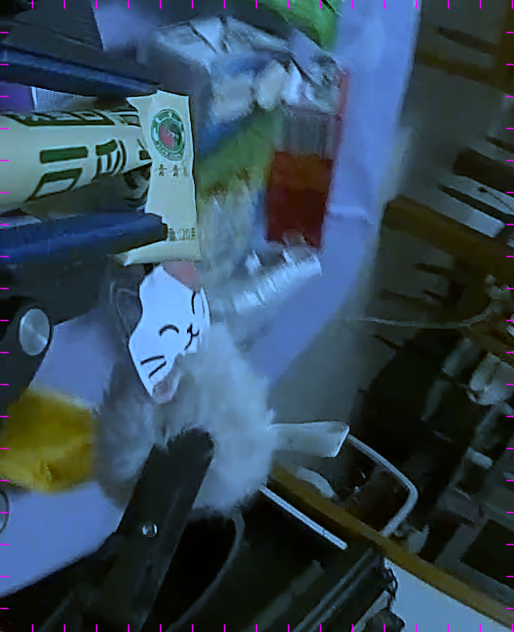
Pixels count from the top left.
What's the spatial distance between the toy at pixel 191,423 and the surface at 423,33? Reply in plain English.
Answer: 2.08 m or so.
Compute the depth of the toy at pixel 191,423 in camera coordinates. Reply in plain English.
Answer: About 0.17 m.
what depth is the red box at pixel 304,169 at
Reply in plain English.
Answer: Depth: 0.27 m.
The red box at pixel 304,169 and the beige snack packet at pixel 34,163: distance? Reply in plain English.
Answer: I'd say 0.19 m.
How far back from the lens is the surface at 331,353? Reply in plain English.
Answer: I'd say 2.76 m.
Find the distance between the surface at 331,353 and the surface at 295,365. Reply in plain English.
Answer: That's roughly 0.30 m.
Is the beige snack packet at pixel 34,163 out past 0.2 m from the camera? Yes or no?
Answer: no
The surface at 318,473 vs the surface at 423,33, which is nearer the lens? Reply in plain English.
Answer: The surface at 423,33 sits closer.
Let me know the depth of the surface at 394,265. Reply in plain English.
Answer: The depth is 2.81 m.
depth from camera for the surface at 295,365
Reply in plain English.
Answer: It's 2.53 m away.
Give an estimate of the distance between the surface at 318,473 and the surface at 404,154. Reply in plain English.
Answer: Around 2.04 m, point to point.
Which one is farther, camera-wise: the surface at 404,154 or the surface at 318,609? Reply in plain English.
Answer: That would be the surface at 404,154.
